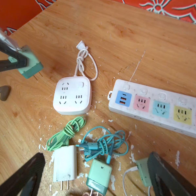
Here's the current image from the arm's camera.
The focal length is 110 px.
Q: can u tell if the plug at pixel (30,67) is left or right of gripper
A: Left
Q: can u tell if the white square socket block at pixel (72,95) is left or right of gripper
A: Left
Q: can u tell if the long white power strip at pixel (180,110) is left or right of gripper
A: Right
